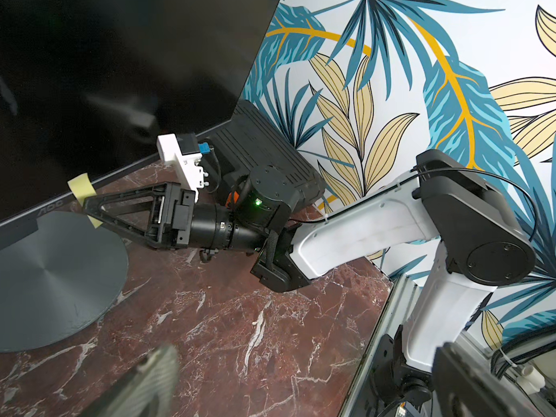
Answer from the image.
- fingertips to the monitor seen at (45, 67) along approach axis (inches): 5.8
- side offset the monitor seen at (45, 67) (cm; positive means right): -18.3
